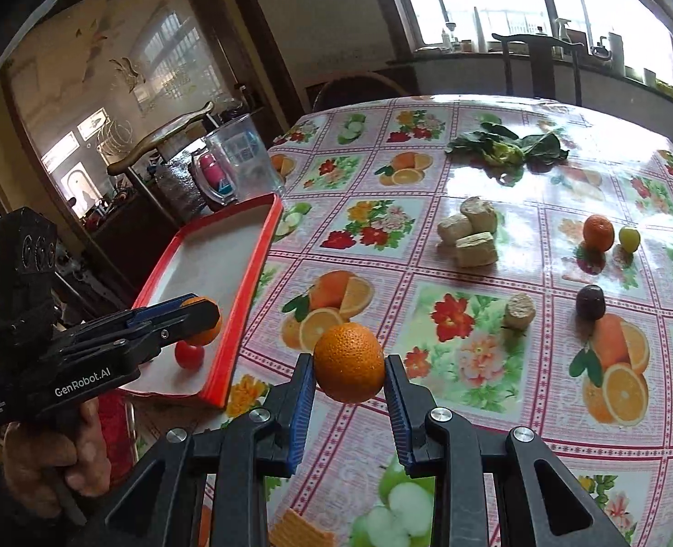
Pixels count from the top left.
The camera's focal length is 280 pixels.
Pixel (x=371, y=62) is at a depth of 53.4 in.
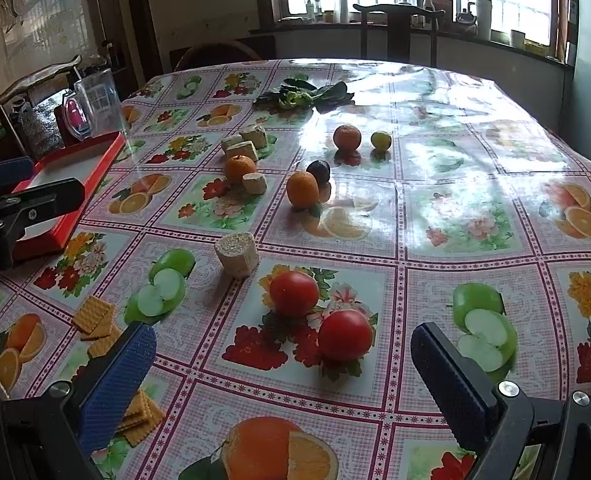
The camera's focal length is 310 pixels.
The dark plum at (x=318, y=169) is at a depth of 12.4 in.
